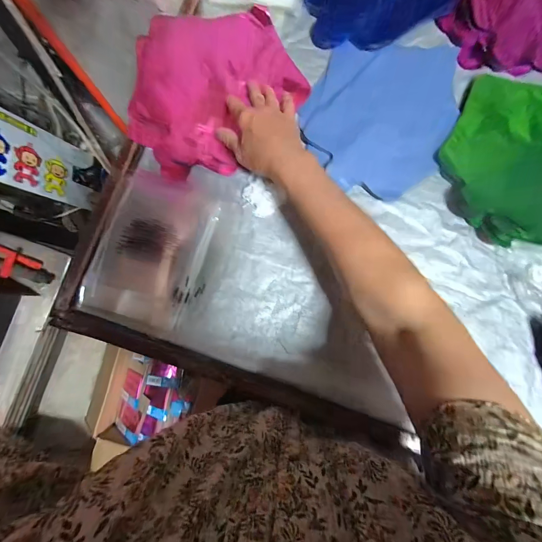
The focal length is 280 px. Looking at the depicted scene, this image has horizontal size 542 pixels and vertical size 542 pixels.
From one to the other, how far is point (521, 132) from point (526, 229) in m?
0.15

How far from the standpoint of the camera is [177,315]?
373 millimetres

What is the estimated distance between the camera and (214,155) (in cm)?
40.7

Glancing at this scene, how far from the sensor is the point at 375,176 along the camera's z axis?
0.40 meters

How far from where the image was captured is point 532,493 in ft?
0.51

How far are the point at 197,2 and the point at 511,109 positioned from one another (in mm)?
503

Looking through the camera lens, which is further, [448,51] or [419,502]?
[448,51]

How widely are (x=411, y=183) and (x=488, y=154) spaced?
11.6 centimetres

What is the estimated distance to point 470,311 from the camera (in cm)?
38.6

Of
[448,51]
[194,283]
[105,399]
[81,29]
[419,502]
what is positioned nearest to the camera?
[419,502]

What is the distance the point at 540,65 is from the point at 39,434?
1684 millimetres

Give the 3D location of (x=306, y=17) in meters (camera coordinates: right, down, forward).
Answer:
(0.056, -0.394, 0.434)

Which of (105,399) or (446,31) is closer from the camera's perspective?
(446,31)

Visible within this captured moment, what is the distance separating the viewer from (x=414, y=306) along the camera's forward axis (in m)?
0.24

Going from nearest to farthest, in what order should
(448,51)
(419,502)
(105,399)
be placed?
(419,502), (448,51), (105,399)

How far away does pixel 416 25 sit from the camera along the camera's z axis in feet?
1.43

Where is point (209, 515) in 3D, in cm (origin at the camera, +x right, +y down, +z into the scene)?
(-4.6, 18.5, 21.2)

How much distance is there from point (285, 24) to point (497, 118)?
0.35 m

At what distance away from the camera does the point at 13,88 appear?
1.10 meters

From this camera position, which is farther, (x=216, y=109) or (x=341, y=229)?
(x=216, y=109)

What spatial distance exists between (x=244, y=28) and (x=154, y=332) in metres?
0.48

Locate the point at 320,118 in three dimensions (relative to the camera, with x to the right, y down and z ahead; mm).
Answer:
(74, -227, 416)

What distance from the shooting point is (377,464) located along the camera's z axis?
0.24 m
